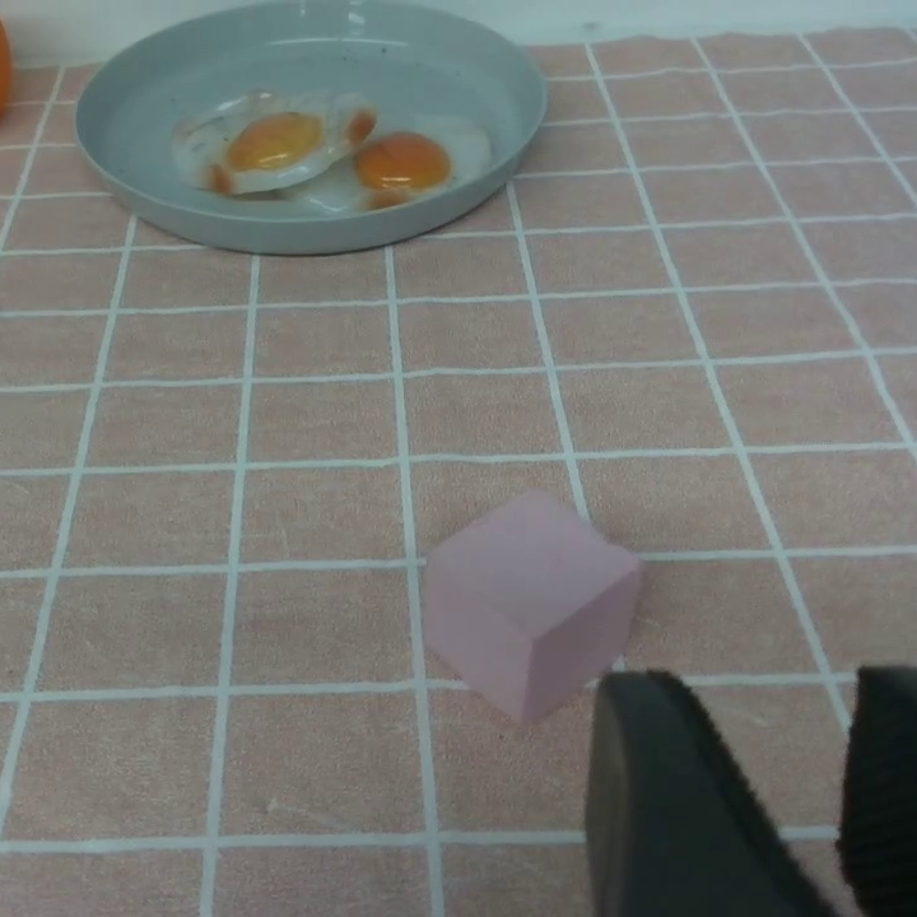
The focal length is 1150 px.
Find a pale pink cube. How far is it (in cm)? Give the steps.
Location: (527, 577)
Edges: (466, 682), (586, 523)
Apparent span = sqrt((586 - 466)^2 + (682 - 523)^2) = 199 px
Actual span: about 4.7 cm
Distance from the camera = focal length * actual span / apparent span = 1150 * 4.7 / 199 = 27.2 cm
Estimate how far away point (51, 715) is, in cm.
27.8
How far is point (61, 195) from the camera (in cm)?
45.3
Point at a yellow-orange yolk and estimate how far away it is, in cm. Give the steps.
Location: (278, 138)
Edges: (232, 141), (320, 141)
Apparent span = 320 - 232 = 88 px
Actual span: about 3.5 cm
Distance from the camera = focal length * actual span / apparent span = 1150 * 3.5 / 88 = 45.7 cm
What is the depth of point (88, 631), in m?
0.295
